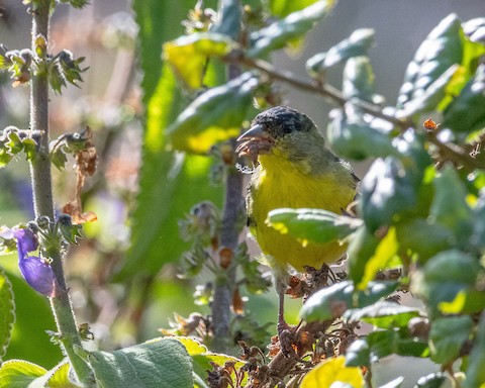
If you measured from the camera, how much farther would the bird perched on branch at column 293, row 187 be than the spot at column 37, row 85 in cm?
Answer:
14.6 cm
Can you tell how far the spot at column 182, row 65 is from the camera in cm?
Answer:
26.2 cm
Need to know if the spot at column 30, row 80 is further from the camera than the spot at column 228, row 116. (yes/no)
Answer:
yes
